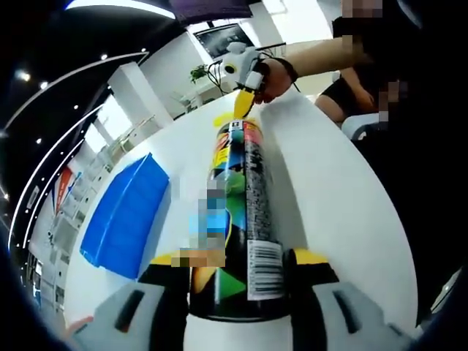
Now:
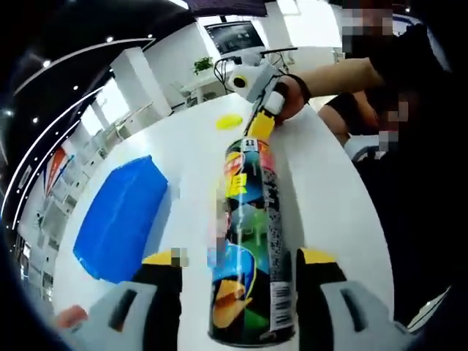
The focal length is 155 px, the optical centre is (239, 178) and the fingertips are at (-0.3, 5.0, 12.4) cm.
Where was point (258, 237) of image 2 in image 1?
[237, 196]
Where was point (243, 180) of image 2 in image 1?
[226, 152]
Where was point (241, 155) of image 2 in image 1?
[227, 134]
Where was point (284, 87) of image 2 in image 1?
[265, 66]
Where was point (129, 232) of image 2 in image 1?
[130, 225]
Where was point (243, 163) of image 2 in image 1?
[228, 140]
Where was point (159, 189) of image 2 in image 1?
[161, 186]
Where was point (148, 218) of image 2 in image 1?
[150, 213]
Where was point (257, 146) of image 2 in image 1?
[241, 126]
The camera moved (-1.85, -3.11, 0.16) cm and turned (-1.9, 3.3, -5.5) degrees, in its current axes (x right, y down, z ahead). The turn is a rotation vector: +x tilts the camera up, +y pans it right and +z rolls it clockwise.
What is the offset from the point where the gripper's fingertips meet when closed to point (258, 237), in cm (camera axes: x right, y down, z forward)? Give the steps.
Match in image 1: (237, 196)
Lens distortion: too large to triangulate
Depth by eye ≈ 10.3 cm
Right of the camera ≈ 1.3 cm
Down from the camera ≈ 4.2 cm
Offset = (right, down, depth) − fingertips = (1.3, 4.2, 10.3) − (-0.3, 5.0, 12.4) = (1.6, -0.8, -2.1) cm
If I closed now, would that point be between the fingertips? yes
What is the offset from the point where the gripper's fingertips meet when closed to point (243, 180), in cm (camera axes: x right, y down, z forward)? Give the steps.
Match in image 1: (226, 152)
Lens distortion: small
Without the rotation = (226, 152) rotated by (1.9, -3.3, 5.5) degrees = (220, 145)
Shift in y = 145 − 180 = -35 px
Pixels from centre = 145 − 178 = -33 px
Depth = (focal length × move down − pixels from centre × move ahead) ÷ shift = (155 × (-3.11) − (-33) × 0.16) ÷ (-35) = (-482.05 − (-5.28)) ÷ (-35) = -476.77 ÷ (-35) = 13.6 cm
Right of the camera = (x − centre x) × depth ÷ focal length = (243 − 239) × 13.6 ÷ 155 = 0.4 cm
Down from the camera = (y − centre y) × depth ÷ focal length = (180 − 178) × 13.6 ÷ 155 = 0.2 cm
Offset = (right, down, depth) − fingertips = (0.4, 0.2, 13.6) − (-0.3, 5.0, 12.4) = (0.7, -4.8, 1.2) cm
If I closed now, would that point be between the fingertips? no
